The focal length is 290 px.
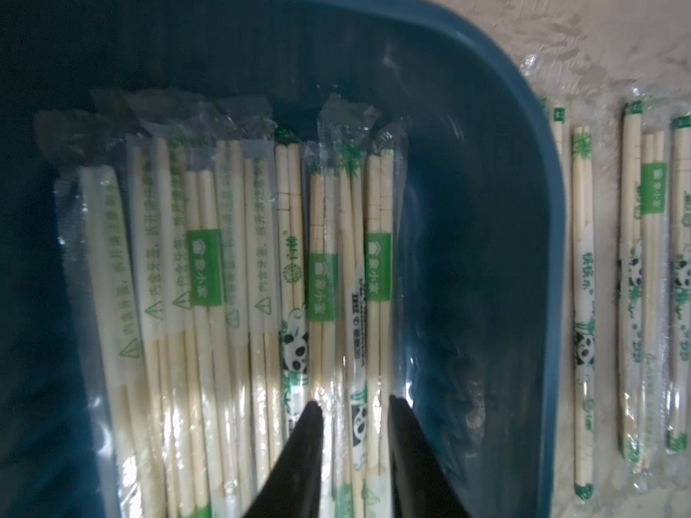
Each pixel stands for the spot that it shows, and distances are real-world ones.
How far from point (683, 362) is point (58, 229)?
309 mm

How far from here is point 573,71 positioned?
0.13 m

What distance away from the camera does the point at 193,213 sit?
105 millimetres

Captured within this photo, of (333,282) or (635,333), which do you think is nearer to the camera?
(333,282)

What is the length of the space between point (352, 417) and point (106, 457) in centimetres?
9.1

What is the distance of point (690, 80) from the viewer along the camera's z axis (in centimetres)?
14.2

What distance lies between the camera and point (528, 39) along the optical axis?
123 millimetres

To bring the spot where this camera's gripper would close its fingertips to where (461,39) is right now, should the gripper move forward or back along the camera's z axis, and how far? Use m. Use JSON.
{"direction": "back", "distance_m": 0.035}

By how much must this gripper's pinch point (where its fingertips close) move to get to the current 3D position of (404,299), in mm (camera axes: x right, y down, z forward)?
(21, -32, 30)

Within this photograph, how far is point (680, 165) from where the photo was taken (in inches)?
5.73

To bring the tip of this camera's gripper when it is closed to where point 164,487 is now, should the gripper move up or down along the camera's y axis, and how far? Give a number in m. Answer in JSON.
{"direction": "down", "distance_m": 0.032}

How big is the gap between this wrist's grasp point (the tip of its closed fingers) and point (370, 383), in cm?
2.3

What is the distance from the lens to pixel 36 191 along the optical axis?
3.70 inches

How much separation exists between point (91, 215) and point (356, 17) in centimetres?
10.0

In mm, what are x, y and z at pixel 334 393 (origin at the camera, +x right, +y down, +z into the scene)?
(-4, 50, 117)

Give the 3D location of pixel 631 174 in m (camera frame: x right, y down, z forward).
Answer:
(0.146, -0.040, 0.139)

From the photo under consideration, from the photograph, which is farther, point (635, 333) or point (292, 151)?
point (635, 333)

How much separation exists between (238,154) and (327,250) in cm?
4.5

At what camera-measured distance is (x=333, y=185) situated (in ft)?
0.36

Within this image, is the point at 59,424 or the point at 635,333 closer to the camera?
the point at 59,424

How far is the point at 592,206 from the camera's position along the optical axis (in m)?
0.13

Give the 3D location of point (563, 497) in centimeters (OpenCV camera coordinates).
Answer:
(12.2, 12.4, 15.7)

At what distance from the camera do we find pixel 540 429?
0.273 ft

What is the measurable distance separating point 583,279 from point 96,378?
0.21m

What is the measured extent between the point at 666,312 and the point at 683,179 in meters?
0.07
